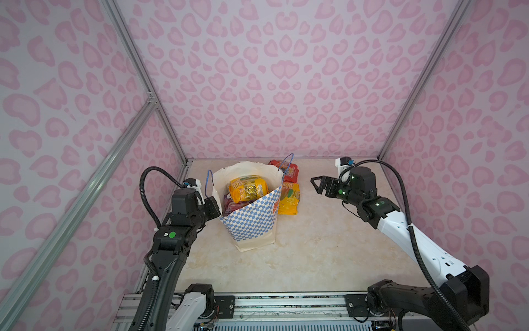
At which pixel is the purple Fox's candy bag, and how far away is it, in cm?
(229, 206), 86.9 cm
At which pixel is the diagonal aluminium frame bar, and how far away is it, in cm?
(66, 224), 53.0 cm
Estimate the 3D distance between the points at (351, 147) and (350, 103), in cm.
29.0
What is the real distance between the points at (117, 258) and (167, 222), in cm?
39.9
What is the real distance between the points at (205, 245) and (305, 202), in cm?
51.6
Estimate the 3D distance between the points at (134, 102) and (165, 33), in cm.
29.2
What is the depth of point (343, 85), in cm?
94.2
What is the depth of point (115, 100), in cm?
74.6
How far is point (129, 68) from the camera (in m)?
0.803
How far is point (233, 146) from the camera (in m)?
1.196
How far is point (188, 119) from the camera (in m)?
1.054
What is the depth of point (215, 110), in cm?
101.9
